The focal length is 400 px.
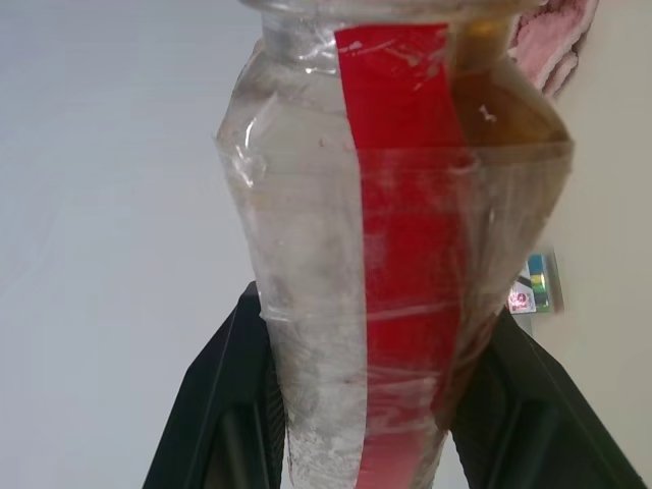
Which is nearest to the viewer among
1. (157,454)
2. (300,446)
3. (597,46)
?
(157,454)

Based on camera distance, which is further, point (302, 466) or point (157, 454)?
point (302, 466)

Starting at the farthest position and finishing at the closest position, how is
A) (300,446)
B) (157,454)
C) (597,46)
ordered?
(597,46)
(300,446)
(157,454)

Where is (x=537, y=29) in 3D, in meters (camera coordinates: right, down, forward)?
(0.213, -0.222, 0.408)

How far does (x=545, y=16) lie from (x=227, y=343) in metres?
0.472

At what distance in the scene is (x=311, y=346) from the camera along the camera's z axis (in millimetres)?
63

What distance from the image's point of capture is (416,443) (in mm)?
74

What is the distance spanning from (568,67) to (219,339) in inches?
18.08

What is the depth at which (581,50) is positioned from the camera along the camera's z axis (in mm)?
387

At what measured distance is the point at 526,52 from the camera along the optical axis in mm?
424

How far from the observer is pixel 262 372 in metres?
0.062

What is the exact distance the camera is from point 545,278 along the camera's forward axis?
1.472 ft

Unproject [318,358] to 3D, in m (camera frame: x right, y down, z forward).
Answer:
(-0.002, 0.018, 0.064)

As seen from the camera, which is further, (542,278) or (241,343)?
(542,278)

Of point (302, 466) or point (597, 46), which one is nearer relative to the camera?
point (302, 466)

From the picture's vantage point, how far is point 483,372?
65 mm

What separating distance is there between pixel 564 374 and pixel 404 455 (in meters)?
0.033

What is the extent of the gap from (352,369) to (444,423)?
2.4 cm

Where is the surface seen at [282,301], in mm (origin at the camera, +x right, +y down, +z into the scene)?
(-7, 9, 62)

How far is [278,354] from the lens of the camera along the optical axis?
6.8cm

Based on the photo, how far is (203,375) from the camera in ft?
0.206
